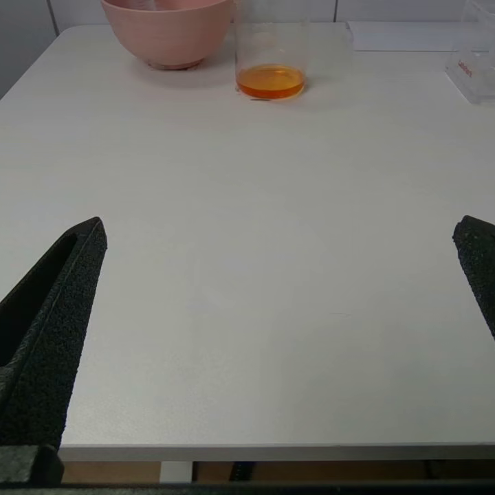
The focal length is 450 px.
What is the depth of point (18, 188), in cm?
35.7
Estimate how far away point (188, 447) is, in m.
0.214
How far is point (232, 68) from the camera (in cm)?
50.3
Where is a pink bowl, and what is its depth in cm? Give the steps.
Location: (174, 35)
Endpoints: (115, 34), (225, 34)
Span in the image = 225 - 115 = 110 px
Real span: about 11.8 cm
Depth = focal length * real span / span in the image = 450 * 11.8 / 110 = 48.3 cm
